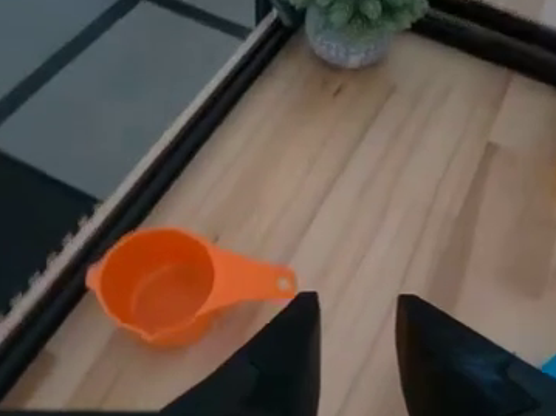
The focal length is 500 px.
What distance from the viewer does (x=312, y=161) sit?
0.49m

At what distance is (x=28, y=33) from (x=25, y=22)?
0.195 feet

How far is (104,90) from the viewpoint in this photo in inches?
66.67

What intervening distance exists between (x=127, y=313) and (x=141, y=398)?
0.07 meters

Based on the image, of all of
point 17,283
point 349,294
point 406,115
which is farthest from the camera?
point 17,283

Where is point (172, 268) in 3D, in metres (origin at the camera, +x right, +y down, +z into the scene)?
(-0.085, 0.050, 0.418)

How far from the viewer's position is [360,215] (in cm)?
45.6

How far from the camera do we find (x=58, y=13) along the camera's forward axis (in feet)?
6.21

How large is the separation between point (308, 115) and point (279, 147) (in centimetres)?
5.2

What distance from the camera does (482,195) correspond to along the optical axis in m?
0.47

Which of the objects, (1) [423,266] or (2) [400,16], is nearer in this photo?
(1) [423,266]

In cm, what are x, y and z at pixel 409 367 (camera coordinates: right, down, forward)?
(2.5, 3.0, 9.3)

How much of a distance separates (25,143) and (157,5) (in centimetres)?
72.6

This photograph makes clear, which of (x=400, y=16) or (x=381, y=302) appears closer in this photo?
(x=381, y=302)

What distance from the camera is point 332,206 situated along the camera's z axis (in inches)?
18.14

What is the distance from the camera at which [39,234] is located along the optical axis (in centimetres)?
139.1

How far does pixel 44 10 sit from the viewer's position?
6.243 feet
